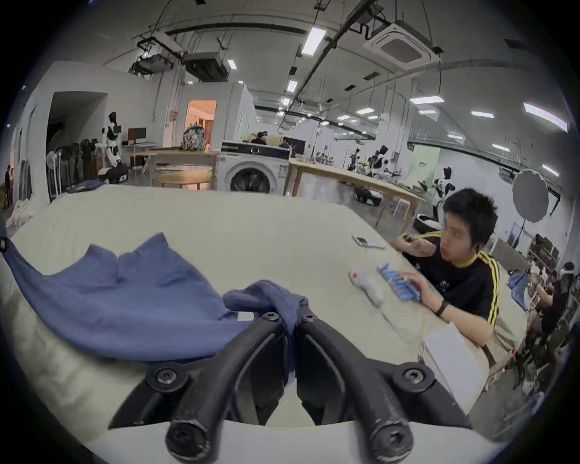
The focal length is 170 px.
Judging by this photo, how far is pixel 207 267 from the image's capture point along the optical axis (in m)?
0.380

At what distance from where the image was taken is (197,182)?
146.4cm

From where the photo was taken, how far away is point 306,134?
688.3 cm

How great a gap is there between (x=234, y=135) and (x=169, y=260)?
244.52 inches

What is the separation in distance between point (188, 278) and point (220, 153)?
122.2cm

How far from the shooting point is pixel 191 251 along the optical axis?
1.363 feet

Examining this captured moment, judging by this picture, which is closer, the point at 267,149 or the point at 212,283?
the point at 212,283

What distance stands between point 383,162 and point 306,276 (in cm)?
409.1

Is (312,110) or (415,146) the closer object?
(415,146)

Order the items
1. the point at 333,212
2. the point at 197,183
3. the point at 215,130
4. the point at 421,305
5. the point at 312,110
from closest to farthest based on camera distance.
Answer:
the point at 421,305 < the point at 333,212 < the point at 197,183 < the point at 215,130 < the point at 312,110

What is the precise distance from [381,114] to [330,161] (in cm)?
306.2

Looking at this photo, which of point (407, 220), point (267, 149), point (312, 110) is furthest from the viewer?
point (312, 110)

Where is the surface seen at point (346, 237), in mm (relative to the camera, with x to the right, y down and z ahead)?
(227, 22, 671)

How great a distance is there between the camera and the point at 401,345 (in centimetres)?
25.6

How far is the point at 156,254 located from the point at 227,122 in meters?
6.232

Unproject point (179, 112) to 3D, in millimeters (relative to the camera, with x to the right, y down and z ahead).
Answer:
(-3909, -4228, 4278)

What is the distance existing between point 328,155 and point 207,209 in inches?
295.76

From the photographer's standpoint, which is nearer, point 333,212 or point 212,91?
point 333,212

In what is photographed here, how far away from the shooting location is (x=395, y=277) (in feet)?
1.492

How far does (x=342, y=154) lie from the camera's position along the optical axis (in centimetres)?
679.0

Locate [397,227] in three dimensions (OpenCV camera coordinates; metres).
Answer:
(2.071, -0.093, 2.909)

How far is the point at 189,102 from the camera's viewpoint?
13.907 ft

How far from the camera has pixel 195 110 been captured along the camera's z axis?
466.3 cm
